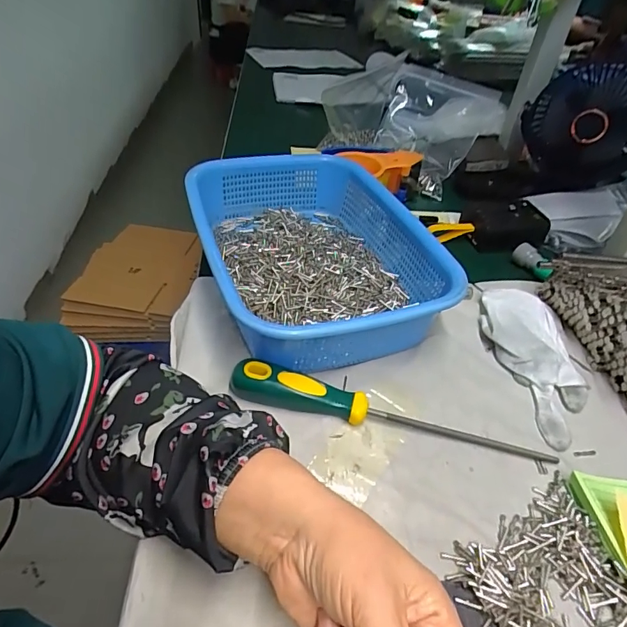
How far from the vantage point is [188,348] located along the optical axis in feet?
1.315

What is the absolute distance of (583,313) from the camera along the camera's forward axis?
41.5 cm

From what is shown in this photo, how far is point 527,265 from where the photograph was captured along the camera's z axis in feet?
1.680

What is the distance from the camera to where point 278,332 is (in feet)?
1.022

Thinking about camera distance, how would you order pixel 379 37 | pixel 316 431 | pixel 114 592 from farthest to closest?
pixel 379 37, pixel 114 592, pixel 316 431

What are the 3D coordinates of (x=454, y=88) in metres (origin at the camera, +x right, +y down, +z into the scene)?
(0.210, -0.336, 0.663)

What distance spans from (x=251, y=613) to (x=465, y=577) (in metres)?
0.128

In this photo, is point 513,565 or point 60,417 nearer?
point 60,417

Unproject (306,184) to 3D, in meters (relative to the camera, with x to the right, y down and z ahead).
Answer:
(-0.008, -0.159, 0.548)

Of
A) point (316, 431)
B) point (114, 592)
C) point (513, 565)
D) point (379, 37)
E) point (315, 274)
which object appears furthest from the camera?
point (379, 37)

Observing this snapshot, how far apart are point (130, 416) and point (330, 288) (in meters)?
0.225

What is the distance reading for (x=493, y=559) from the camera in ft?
0.899

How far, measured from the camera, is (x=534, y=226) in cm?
53.6

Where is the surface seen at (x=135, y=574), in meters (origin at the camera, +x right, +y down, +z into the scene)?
(-0.102, 0.150, 0.254)

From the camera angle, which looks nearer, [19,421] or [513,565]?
[19,421]

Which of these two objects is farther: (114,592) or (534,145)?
(534,145)

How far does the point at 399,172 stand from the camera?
590mm

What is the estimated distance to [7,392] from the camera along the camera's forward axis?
232mm

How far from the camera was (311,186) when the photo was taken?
551 mm

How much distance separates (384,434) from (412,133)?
52.0 cm

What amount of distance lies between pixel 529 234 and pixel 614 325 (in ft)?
0.610

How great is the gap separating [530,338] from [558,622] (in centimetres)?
23.1

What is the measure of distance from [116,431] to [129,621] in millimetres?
100
